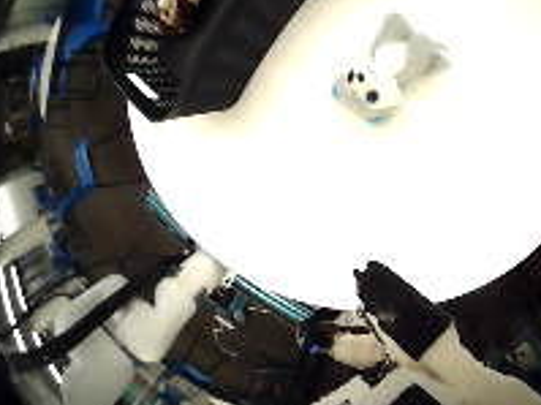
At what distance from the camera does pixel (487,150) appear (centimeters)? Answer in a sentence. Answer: Looking through the camera, pixel (487,150) is about 18.1cm away.
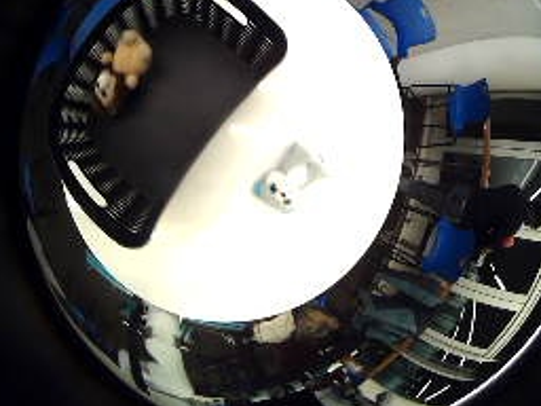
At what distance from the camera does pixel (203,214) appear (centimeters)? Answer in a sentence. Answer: Looking through the camera, pixel (203,214) is about 33.3cm away.
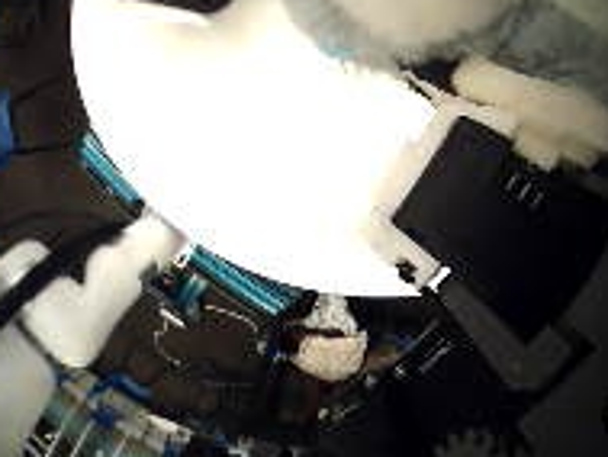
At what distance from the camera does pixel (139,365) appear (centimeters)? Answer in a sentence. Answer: Looking through the camera, pixel (139,365) is about 265.9cm away.
